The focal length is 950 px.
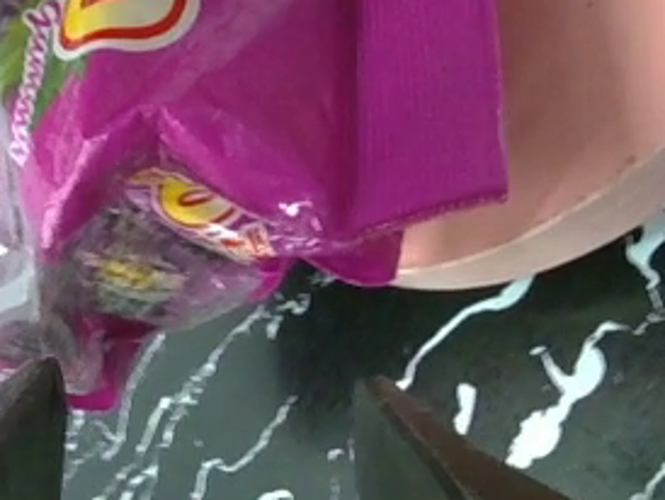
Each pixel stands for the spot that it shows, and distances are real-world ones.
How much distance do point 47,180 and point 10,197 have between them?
23 mm

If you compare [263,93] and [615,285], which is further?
[615,285]

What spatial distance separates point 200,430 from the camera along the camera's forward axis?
0.920 feet

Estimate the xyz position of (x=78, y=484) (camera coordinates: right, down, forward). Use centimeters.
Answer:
(-9.0, 8.4, 32.9)

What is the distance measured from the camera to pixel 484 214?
0.180 meters

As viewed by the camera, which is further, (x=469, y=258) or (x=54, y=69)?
(x=469, y=258)

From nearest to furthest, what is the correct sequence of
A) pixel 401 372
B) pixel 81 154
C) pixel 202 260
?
1. pixel 81 154
2. pixel 202 260
3. pixel 401 372

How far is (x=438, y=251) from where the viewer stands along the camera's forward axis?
0.187 meters

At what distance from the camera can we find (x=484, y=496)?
0.316 ft

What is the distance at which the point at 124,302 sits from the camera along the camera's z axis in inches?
7.11

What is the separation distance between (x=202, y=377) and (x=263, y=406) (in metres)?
0.034

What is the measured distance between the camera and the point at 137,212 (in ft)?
0.525

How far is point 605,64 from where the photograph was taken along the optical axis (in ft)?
0.547

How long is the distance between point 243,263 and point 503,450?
7.0cm

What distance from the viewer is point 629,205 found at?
6.57 inches

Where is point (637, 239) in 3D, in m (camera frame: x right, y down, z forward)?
(0.057, -0.002, 0.188)

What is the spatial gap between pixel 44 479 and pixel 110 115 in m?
0.058

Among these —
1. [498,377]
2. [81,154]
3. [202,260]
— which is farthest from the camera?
[498,377]

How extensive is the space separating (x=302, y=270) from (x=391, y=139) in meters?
0.113

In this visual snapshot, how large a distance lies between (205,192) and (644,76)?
73mm

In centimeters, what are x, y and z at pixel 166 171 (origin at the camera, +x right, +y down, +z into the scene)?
(-2.7, -1.3, 15.4)

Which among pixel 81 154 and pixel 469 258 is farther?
pixel 469 258

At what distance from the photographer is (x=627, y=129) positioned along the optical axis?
16.1 cm
